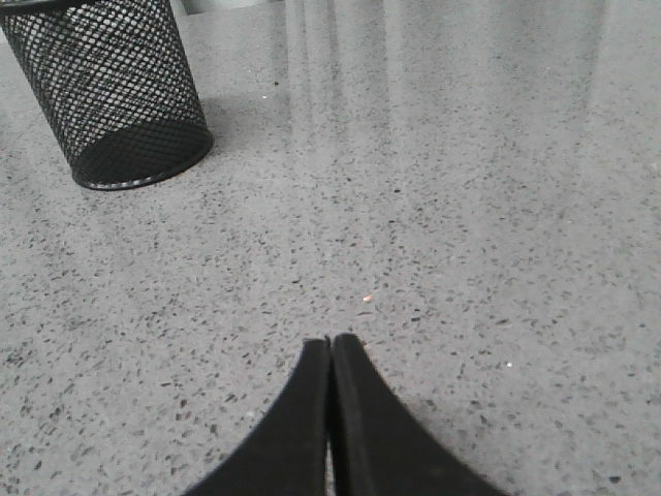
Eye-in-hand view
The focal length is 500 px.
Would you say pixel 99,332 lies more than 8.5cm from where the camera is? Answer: Yes
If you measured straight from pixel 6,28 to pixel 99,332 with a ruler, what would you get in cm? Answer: 14.6cm
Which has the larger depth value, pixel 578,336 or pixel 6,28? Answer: Pixel 6,28
